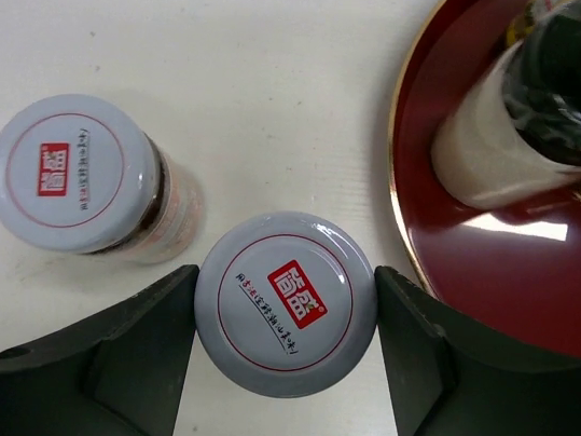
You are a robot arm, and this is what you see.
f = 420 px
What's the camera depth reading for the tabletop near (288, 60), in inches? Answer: 10.5 inches
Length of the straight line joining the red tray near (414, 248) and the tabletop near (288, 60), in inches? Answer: 5.5 inches
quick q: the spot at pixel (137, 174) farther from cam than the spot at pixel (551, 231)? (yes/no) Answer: no
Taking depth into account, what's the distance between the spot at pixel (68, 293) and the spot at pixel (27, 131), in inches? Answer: 4.6 inches
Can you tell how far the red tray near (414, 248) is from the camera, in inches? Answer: 8.8 inches
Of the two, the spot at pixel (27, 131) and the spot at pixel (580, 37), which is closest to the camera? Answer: the spot at pixel (580, 37)
